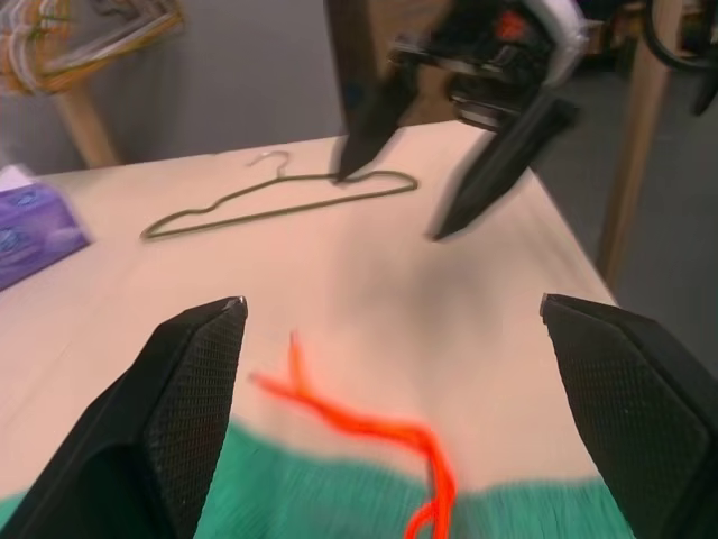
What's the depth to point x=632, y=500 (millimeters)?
Estimated at 72 mm.
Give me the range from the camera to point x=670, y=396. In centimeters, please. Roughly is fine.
Roughly 6 cm from the viewpoint.
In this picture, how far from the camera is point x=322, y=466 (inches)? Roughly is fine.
Maybe 8 in.
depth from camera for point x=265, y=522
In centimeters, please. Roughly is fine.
I'd say 18 cm.
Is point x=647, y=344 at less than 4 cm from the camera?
no
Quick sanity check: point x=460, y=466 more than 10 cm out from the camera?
yes
